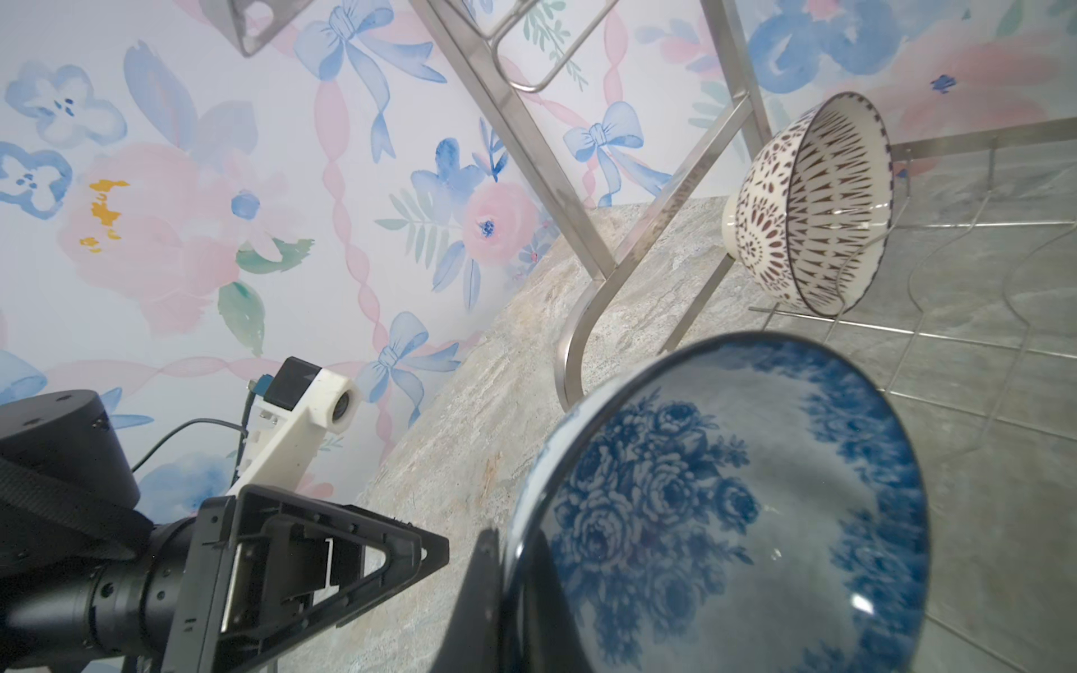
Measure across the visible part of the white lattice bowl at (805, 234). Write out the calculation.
Physical span: about 11.5 cm
Edge pixels: (772, 296), (873, 107)
Apparent span = sqrt((873 - 772)^2 + (296 - 107)^2) = 214 px
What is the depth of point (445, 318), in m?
0.611
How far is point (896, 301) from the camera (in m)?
0.259
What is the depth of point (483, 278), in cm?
63.4
